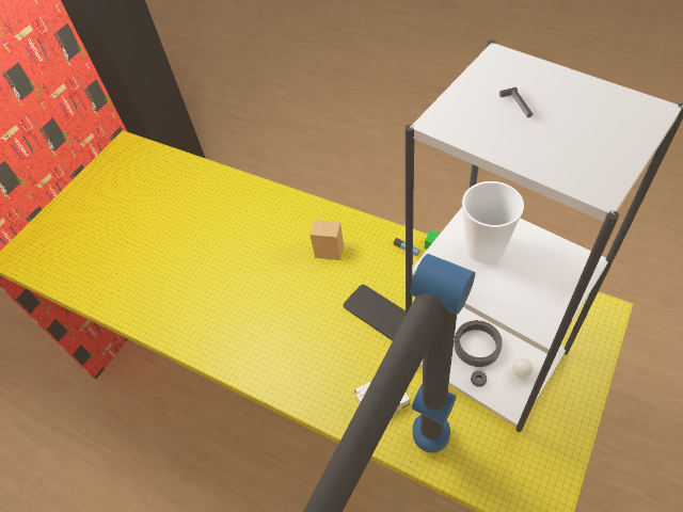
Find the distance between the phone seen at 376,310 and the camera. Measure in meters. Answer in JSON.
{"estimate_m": 1.31}
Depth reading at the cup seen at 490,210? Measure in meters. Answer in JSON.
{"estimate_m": 0.96}
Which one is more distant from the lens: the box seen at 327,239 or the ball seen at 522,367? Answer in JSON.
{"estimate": "box"}
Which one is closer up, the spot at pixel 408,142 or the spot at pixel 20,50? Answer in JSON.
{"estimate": "spot at pixel 408,142"}
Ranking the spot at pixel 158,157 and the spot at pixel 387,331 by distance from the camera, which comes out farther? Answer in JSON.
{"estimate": "spot at pixel 158,157"}
